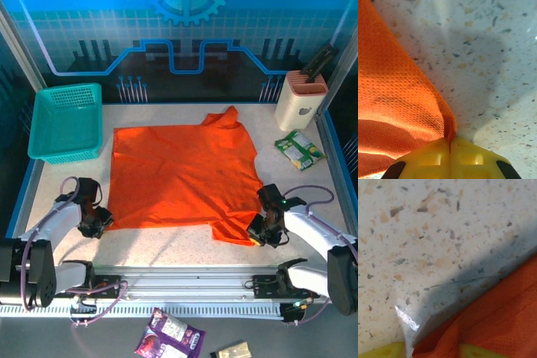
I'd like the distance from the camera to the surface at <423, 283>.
0.078 m
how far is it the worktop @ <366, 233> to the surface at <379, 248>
0.006 m
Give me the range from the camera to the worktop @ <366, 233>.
0.065 m
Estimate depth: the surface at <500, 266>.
0.083 m
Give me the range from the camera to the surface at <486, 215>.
0.073 m
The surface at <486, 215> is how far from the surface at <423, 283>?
0.033 m
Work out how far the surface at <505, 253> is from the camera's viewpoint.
0.081 m
